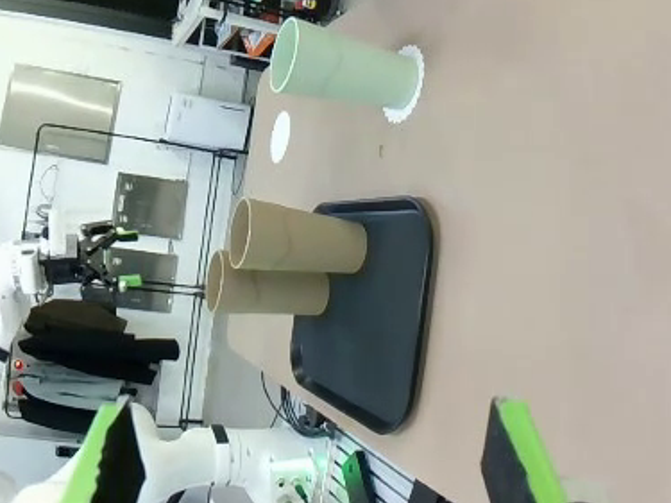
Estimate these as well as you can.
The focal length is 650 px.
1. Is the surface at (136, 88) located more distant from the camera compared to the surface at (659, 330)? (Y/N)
Y.
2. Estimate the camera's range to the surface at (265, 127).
1.26 m.
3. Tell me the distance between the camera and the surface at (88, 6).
4.29 m.
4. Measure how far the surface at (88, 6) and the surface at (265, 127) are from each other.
3.81 m.
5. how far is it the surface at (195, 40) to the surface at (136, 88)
0.60 m.
